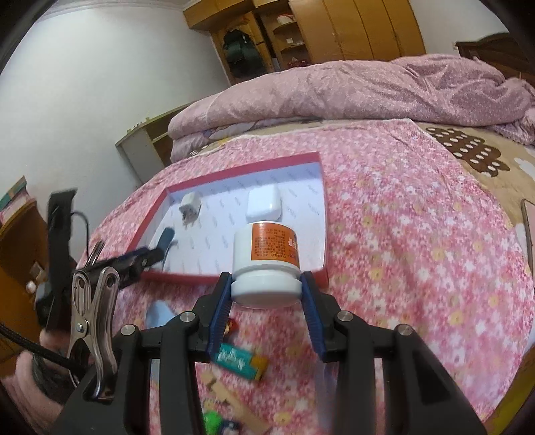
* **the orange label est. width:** 2.6 centimeters
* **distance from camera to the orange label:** 11.2 centimeters
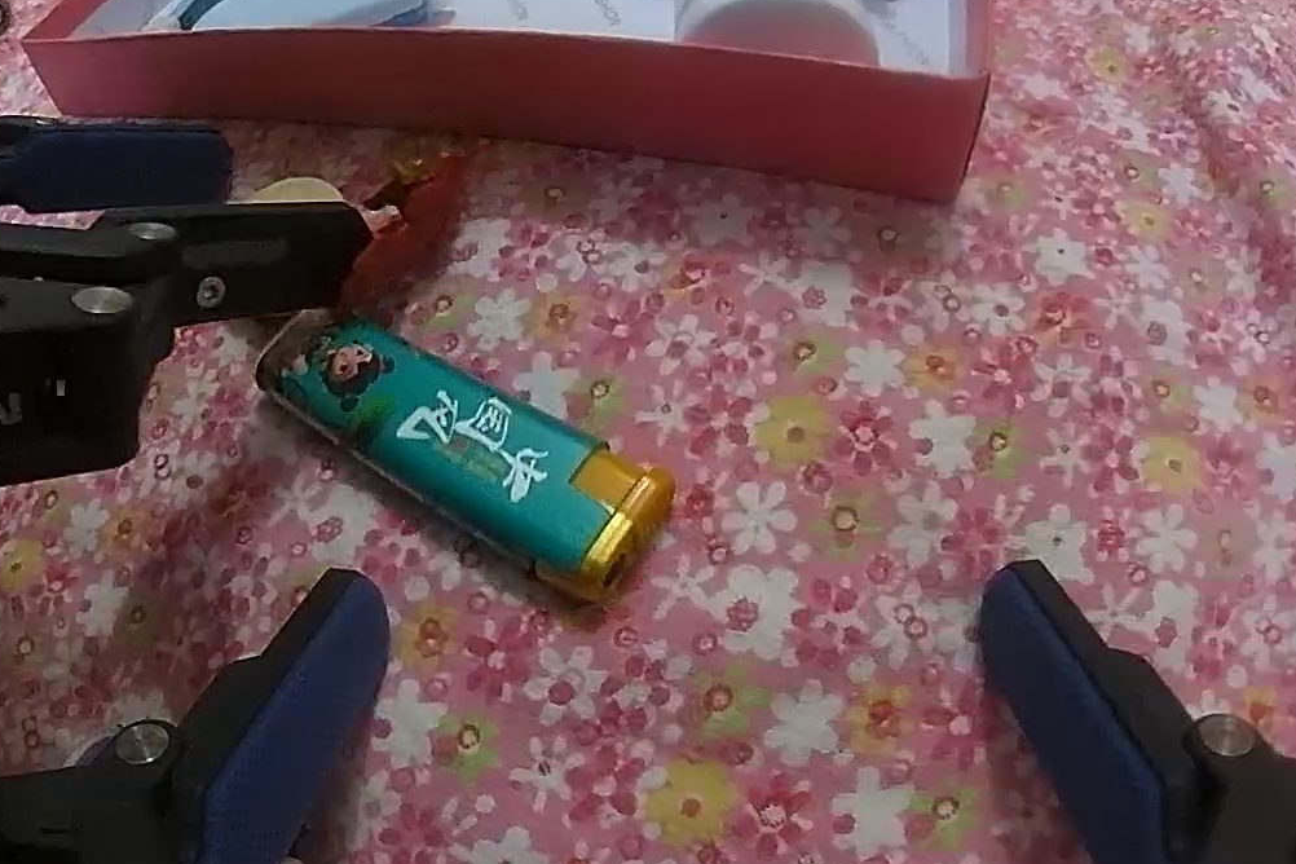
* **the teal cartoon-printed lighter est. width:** 2.1 centimeters
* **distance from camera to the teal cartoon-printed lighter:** 11.5 centimeters
